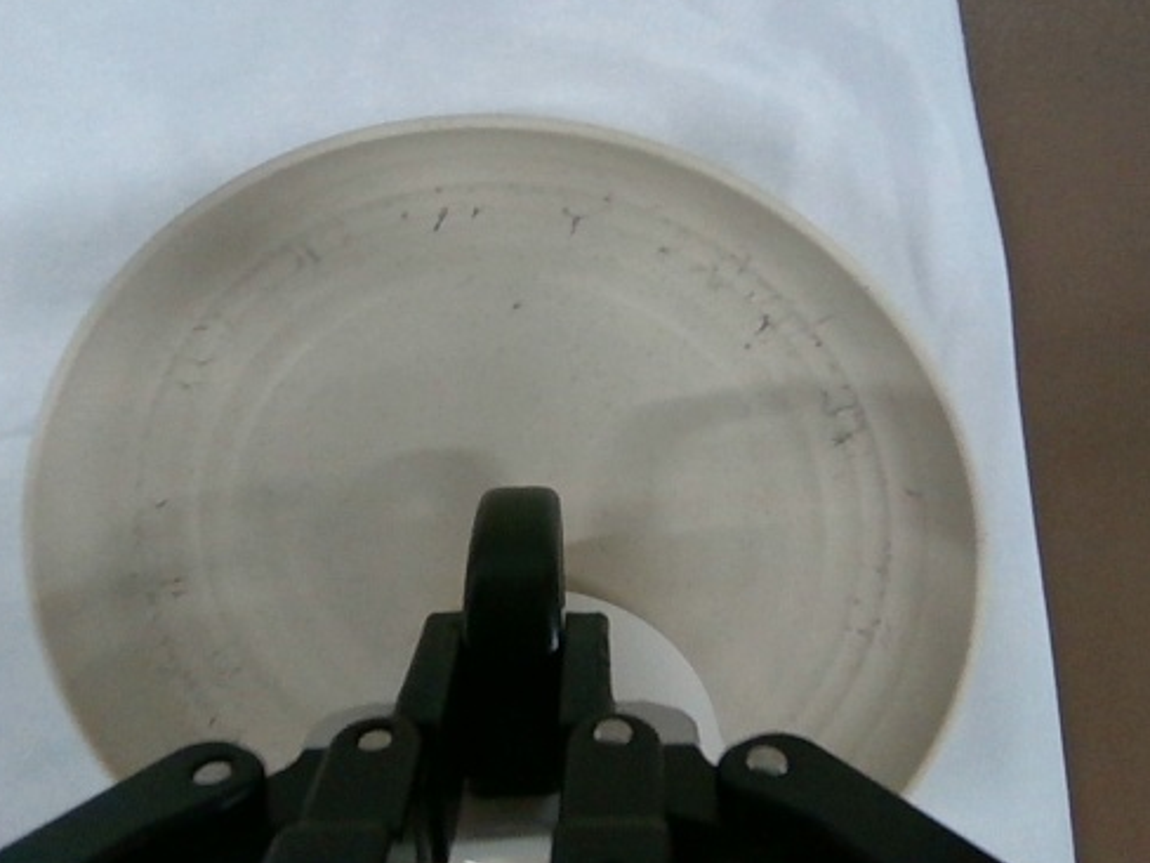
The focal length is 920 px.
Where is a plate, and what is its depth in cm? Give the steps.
Position in the image: (411, 317)
Edges: (37, 442), (961, 456)
Span in the image = sqrt((961 - 37)**2 + (456 - 442)**2) = 924 px
Physical span ~ 22.2 cm
Depth = focal length * physical span / span in the image = 920 * 22.2 / 924 = 22.1 cm
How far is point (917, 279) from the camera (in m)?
0.221
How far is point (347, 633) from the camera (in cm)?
24.6
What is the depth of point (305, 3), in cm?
21.1
